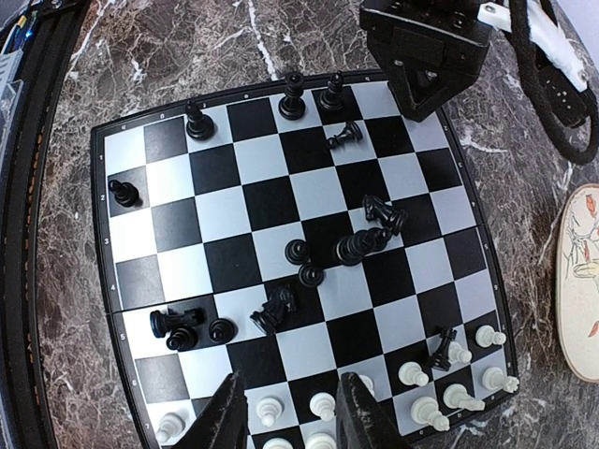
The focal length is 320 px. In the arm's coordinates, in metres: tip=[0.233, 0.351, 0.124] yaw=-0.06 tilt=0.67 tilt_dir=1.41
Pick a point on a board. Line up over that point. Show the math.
Board: pixel (227, 198)
Going straight down, the gripper lands at: (280, 344)
Offset right in the picture ≈ -0.034 m
Offset up in the picture ≈ 0.091 m
Picture right, in the arm's axes = (cos(yaw), sin(yaw)) = (cos(-0.06), sin(-0.06)) = (0.998, -0.060)
Picture up, in the arm's axes = (-sin(yaw), cos(yaw)) = (0.060, 0.998)
Move = offset right * picture right + offset up * picture up = -0.034 * (0.998, -0.060) + 0.091 * (0.060, 0.998) = (-0.028, 0.093) m
Target = tip + move = (0.233, 0.351) + (-0.028, 0.093) = (0.205, 0.444) m
Length of the move = sqrt((-0.028)^2 + 0.093^2) = 0.097 m
Already lined up (within 0.02 m)? 0.097 >= 0.02, so no
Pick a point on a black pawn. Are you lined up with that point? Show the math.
Black pawn: pixel (200, 125)
Going straight down, the gripper lands at: (280, 344)
Offset right in the picture ≈ -0.053 m
Offset up in the picture ≈ 0.139 m
Picture right, in the arm's axes = (cos(yaw), sin(yaw)) = (cos(-0.06), sin(-0.06)) = (0.998, -0.060)
Picture up, in the arm's axes = (-sin(yaw), cos(yaw)) = (0.060, 0.998)
Move = offset right * picture right + offset up * picture up = -0.053 * (0.998, -0.060) + 0.139 * (0.060, 0.998) = (-0.045, 0.142) m
Target = tip + move = (0.233, 0.351) + (-0.045, 0.142) = (0.188, 0.493) m
Length of the move = sqrt((-0.045)^2 + 0.142^2) = 0.149 m
Lined up (within 0.02 m)? 0.149 >= 0.02, so no
